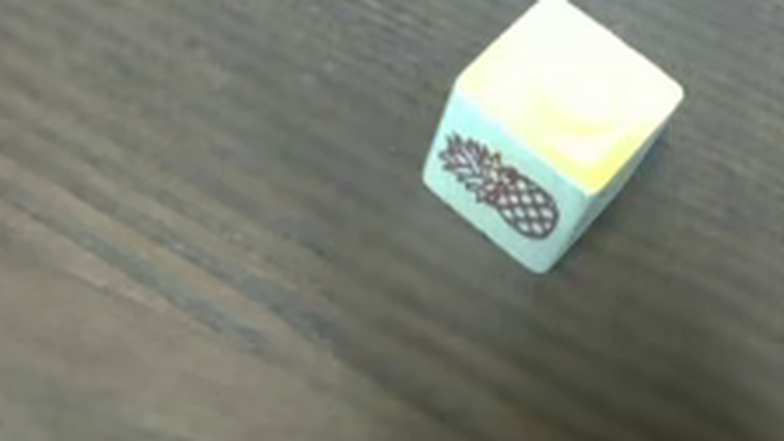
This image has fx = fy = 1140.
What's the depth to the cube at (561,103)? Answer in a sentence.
The cube at (561,103) lies at roughly 18.4 cm from the camera.
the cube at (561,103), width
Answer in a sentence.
To grasp the cube at (561,103), the gripper must open about 3.1 cm.
